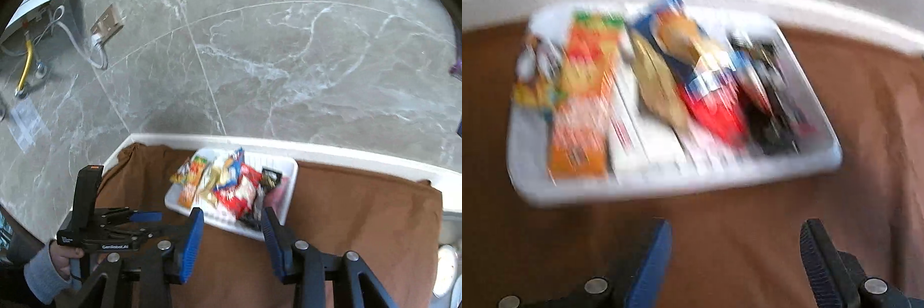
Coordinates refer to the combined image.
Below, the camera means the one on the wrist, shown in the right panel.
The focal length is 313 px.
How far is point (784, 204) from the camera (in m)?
0.29
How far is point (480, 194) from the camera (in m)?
0.19
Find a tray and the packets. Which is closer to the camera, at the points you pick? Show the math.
Tray: at (819, 164), depth ≈ 29.3 cm
Packets: at (665, 83), depth ≈ 24.0 cm
Compare the depths: 24.0 < 29.3
Closer: packets
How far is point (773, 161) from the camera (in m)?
0.28
